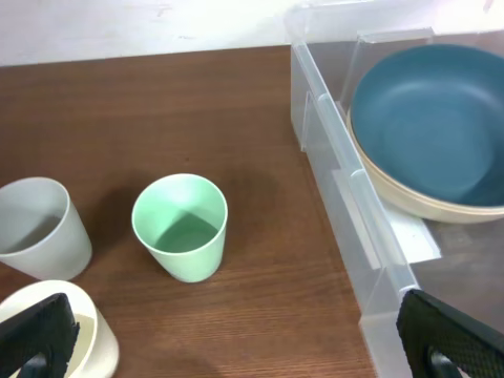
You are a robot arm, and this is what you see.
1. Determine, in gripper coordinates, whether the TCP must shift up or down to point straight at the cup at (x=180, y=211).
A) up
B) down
B)
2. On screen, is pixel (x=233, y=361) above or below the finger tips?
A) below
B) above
A)
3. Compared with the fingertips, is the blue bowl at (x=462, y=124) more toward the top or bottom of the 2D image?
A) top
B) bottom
A)
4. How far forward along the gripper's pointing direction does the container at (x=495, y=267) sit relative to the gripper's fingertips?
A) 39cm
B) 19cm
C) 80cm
B)
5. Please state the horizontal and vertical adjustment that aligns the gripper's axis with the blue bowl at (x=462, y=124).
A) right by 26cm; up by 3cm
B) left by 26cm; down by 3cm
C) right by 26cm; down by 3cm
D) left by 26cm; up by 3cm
C)
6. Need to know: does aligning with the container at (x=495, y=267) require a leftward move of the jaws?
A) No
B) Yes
A)
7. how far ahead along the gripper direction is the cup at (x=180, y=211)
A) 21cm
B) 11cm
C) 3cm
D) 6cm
A)
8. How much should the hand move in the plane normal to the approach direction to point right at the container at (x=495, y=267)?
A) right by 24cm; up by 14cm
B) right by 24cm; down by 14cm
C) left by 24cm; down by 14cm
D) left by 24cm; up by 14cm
B)
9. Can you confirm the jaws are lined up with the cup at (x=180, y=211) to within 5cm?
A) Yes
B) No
B)
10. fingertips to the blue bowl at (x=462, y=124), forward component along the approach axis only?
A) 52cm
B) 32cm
B)
